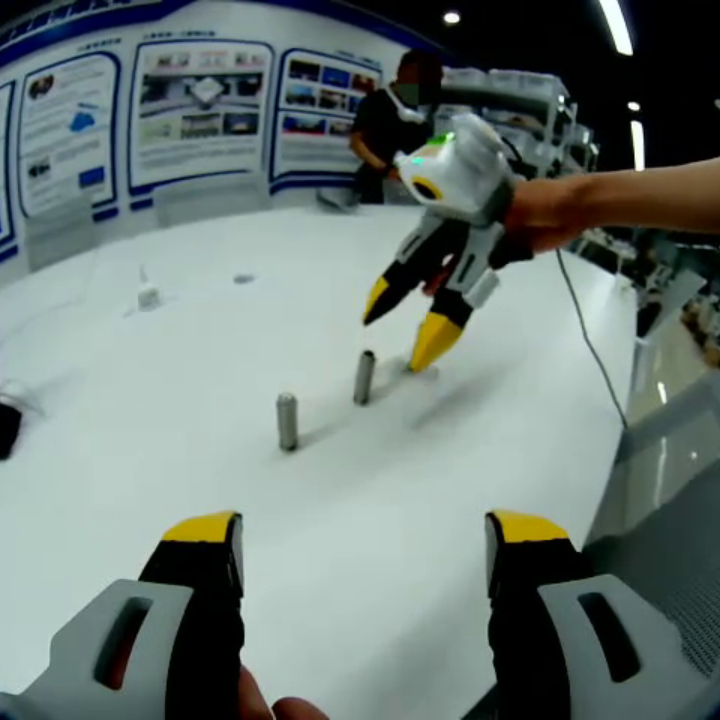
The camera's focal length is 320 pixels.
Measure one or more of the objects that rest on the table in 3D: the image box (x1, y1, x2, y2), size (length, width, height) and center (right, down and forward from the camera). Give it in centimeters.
silver metal cylinder: [276, 393, 298, 452]; [1.4, 0.8, 5.7]; [-5.6, 5.2, 24.0] cm

